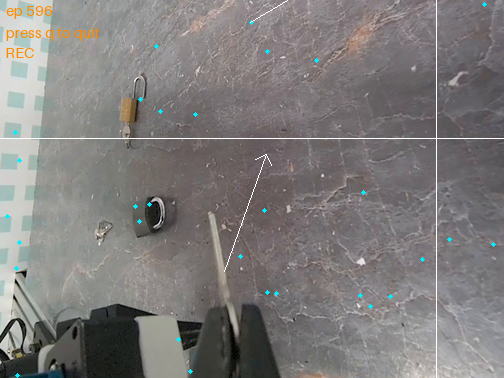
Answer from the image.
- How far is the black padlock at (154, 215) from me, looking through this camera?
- 33.9 centimeters
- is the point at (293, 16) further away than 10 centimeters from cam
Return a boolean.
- True
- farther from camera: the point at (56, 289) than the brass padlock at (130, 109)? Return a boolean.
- True
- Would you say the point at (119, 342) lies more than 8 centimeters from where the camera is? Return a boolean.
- True
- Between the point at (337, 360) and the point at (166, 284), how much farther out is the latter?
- 12.4 centimeters
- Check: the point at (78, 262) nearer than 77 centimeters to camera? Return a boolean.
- True
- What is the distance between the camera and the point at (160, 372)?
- 14.7 centimeters
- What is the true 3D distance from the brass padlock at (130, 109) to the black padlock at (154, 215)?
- 11.5 centimeters
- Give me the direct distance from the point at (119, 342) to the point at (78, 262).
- 39.8 centimeters
